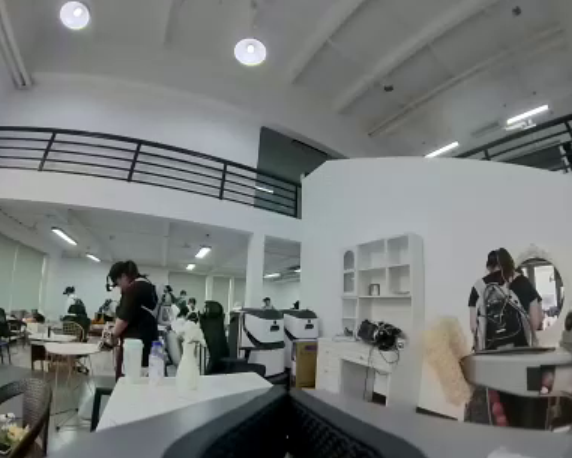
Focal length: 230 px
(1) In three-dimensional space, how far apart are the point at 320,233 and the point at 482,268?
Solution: 8.3 feet
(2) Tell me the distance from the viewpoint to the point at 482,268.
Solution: 5.6 feet
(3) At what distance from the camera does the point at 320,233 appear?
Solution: 12.8 feet
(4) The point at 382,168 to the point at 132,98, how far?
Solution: 14.8 feet
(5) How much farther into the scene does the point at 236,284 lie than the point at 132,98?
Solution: 10.2 feet
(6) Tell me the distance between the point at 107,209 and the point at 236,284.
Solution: 14.9 feet
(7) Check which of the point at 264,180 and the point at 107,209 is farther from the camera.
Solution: the point at 264,180
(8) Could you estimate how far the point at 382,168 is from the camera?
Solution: 10.1 feet
